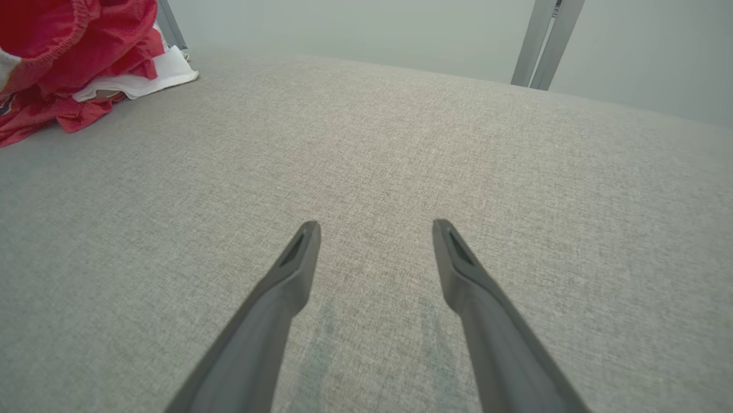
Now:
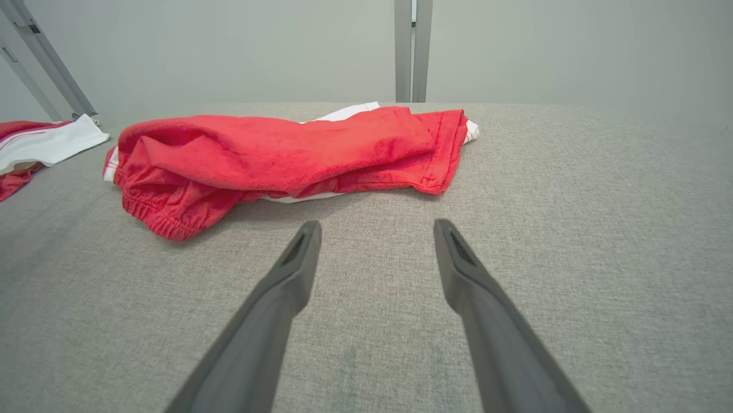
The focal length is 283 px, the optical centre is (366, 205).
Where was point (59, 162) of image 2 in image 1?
[143, 96]
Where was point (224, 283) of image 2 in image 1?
[325, 326]
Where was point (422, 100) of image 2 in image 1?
[544, 87]
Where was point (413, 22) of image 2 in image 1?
out of view
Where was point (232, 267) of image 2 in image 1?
[337, 301]
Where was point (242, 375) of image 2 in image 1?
on the gripper
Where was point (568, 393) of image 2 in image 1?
on the gripper
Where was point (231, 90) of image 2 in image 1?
[323, 44]
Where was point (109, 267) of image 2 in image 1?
[178, 251]
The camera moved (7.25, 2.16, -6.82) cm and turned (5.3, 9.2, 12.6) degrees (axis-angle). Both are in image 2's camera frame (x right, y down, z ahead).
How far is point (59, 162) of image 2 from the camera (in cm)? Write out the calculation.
Same point in image 1: (143, 96)
Lens distortion: too large to triangulate
Depth by eye ≈ 34.5 cm
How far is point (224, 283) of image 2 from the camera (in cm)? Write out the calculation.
Same point in image 1: (325, 326)
Lens distortion: small
With the camera's turn undone = (325, 326) rotated by (-5.3, -9.2, -12.6) degrees = (307, 374)
Disparity in y = 374 − 283 = 91 px
Pixels from centre = 374 − 205 = 169 px
Depth = (focal length × move down − pixels from centre × move ahead) ÷ disparity = (283 × 2.16 − 169 × (-6.82)) ÷ 91 = (611.28 − (-1152.58)) ÷ 91 = 1763.86 ÷ 91 = 19.4 cm
